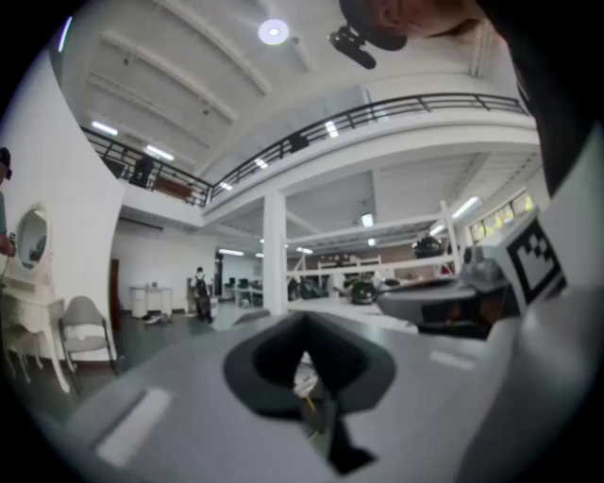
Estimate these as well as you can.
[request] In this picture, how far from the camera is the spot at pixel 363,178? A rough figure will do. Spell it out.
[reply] Two hundred twenty-three centimetres.
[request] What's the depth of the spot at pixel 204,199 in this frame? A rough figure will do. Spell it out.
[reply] Three hundred twenty-two centimetres.
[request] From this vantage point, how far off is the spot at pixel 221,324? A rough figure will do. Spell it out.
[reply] Two hundred eighty centimetres.
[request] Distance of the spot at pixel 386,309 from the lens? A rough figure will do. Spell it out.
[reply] Thirteen centimetres.
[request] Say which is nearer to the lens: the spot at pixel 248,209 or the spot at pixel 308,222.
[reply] The spot at pixel 248,209.
